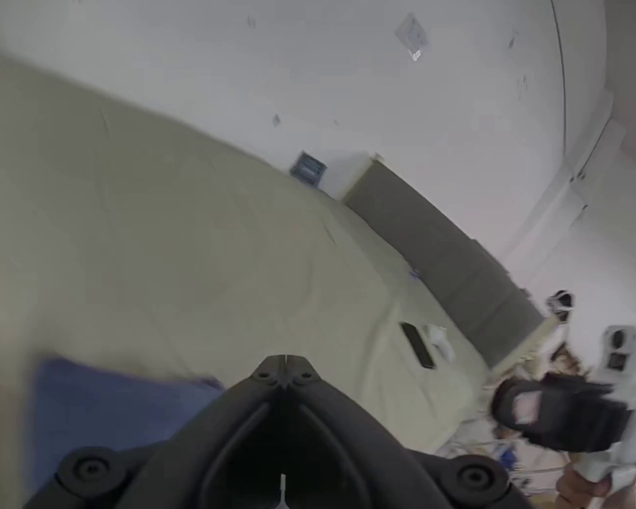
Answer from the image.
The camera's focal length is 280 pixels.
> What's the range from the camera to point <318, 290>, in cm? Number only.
58
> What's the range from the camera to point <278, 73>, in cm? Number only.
99
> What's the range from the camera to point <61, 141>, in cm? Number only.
33
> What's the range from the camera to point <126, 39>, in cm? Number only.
61
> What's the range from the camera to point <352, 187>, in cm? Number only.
153
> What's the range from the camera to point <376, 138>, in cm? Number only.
147
